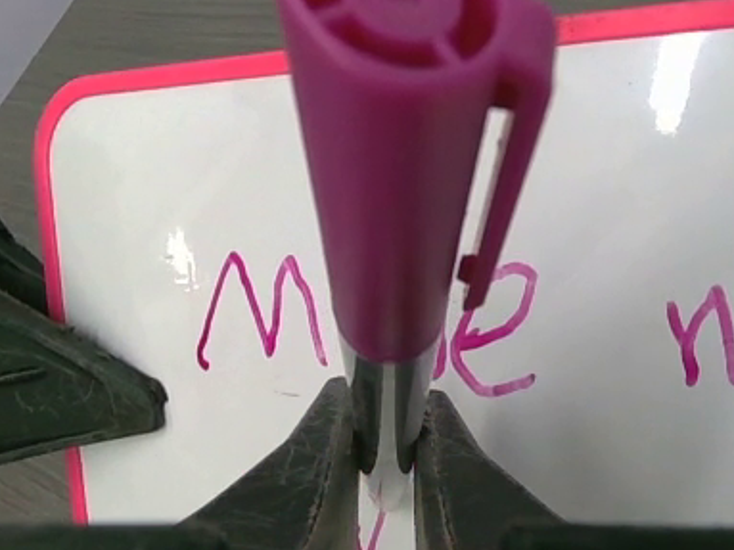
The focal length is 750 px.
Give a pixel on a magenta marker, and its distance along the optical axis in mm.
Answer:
(395, 144), 47 mm

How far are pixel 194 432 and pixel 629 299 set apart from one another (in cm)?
12.9

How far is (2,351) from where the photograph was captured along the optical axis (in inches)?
8.52

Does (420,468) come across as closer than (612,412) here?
Yes

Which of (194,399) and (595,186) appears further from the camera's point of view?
(194,399)

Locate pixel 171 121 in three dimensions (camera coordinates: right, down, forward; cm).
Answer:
(-5.2, -4.1, 20.6)

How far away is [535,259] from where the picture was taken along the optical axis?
0.534 ft

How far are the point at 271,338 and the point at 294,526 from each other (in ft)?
0.404

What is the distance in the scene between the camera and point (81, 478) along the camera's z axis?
0.795ft

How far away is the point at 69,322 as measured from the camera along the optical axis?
0.773 ft

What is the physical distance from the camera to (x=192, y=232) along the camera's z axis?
0.684 ft

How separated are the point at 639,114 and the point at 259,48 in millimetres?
396

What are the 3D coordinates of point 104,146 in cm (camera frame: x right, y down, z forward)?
(-7.5, -3.6, 22.0)

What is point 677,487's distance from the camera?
6.02 inches

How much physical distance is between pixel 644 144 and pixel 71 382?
0.166m

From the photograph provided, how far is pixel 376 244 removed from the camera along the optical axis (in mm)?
57

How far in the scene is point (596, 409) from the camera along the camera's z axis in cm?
16.0

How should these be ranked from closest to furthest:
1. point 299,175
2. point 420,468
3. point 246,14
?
1. point 420,468
2. point 299,175
3. point 246,14
